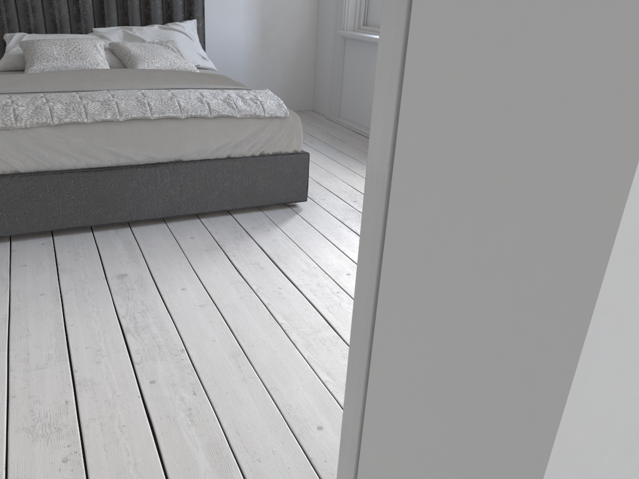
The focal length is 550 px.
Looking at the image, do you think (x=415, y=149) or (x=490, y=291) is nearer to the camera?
(x=490, y=291)

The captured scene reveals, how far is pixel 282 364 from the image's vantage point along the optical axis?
5.92 feet

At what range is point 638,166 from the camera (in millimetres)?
299

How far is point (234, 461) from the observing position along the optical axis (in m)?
1.43

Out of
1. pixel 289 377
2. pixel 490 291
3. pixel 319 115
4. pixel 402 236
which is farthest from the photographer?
pixel 319 115

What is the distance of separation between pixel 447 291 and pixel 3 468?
4.49ft

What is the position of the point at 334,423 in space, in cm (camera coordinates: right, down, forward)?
(4, 53, 157)

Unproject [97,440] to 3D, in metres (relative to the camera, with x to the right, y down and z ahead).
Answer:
(-0.59, 0.54, 1.46)

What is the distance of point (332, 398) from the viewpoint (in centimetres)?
167

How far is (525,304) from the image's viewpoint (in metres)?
0.38

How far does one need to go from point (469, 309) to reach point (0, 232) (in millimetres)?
2545

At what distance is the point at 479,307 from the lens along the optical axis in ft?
1.40

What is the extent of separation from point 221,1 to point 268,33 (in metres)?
0.52

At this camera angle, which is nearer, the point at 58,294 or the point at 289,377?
the point at 289,377

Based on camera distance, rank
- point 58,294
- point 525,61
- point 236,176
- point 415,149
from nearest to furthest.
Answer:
point 525,61, point 415,149, point 58,294, point 236,176

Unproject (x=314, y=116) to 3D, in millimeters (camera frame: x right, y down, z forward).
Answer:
(-52, -1197, 5460)

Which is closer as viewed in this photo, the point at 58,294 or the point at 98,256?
the point at 58,294

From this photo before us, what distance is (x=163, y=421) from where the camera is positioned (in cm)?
154

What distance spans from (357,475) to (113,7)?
429 centimetres

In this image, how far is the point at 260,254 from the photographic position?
2.55m

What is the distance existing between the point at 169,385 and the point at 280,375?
341 millimetres

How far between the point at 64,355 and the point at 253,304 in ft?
2.22

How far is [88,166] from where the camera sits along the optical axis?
2.54m
